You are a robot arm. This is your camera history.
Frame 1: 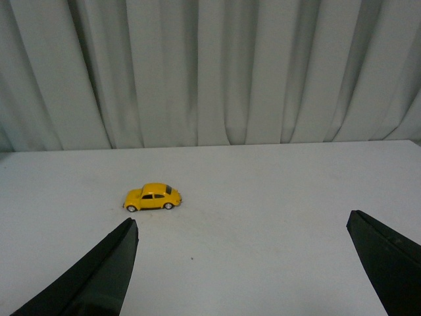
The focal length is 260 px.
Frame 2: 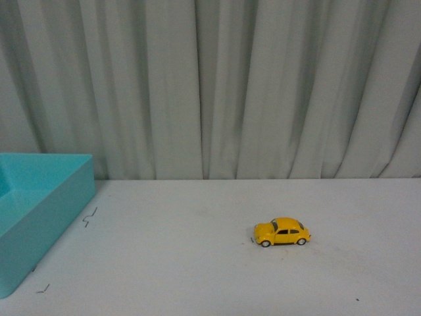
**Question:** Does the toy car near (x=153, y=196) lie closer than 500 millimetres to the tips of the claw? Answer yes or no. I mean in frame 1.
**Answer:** Yes

